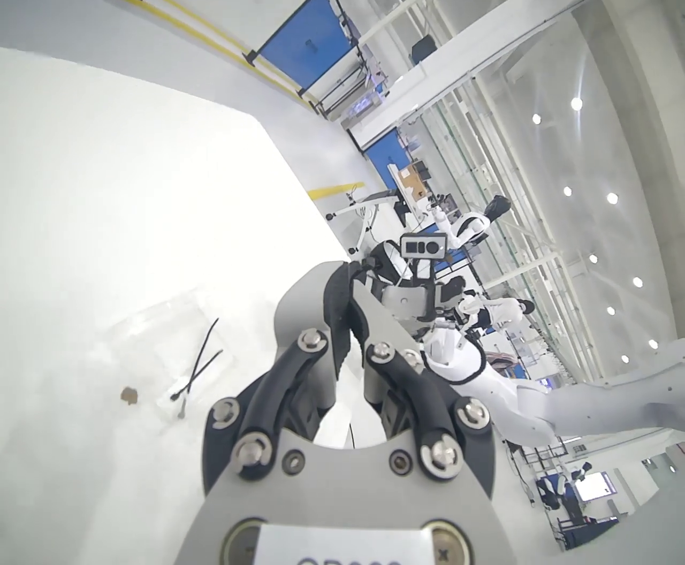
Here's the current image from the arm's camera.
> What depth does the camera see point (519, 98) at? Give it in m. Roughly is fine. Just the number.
4.02
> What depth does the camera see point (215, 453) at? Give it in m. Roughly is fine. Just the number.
0.06
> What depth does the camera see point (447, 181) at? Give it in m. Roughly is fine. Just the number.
5.12
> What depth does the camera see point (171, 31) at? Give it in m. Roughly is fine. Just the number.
1.67
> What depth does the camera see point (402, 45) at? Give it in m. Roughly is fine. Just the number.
4.00
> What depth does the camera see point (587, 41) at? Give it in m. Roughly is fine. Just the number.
2.65
